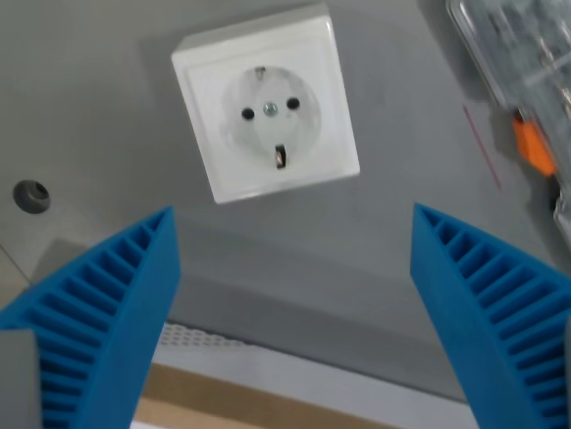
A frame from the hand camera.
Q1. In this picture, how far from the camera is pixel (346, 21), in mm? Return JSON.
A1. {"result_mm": 258}

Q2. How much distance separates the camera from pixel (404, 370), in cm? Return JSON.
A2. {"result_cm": 33.1}

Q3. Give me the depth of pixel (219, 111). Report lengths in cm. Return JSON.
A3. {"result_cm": 22.8}

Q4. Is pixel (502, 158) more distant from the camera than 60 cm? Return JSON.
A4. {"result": false}

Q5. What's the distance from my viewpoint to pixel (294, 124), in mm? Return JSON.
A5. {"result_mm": 244}

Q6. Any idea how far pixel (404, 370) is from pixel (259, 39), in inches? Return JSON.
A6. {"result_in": 8.0}

